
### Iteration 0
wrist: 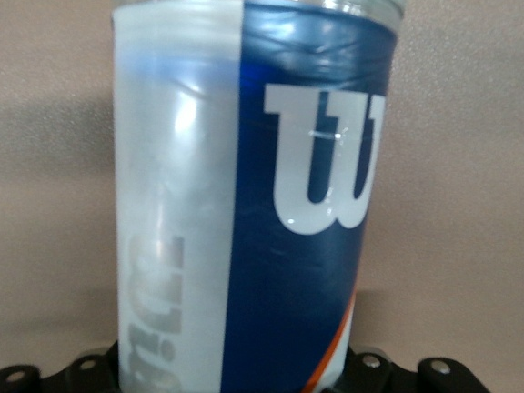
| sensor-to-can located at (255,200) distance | 7.8cm. |
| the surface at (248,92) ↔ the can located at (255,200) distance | 2.3cm. |
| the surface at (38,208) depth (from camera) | 15.2cm. |
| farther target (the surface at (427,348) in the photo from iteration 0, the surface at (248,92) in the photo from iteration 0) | The surface at (427,348) in the photo from iteration 0. |

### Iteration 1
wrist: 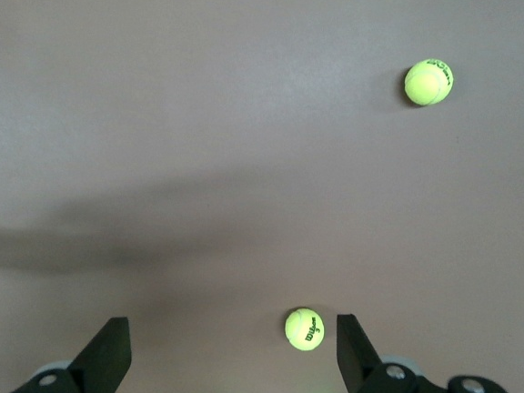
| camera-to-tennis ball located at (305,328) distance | 60.3cm. |
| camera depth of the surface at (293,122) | 58.0cm. |
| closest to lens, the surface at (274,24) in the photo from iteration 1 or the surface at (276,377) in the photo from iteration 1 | The surface at (274,24) in the photo from iteration 1. |
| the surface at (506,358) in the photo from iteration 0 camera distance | 16.0cm. |
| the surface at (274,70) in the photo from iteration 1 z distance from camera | 56.3cm. |
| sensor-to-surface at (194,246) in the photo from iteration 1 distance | 62.7cm. |
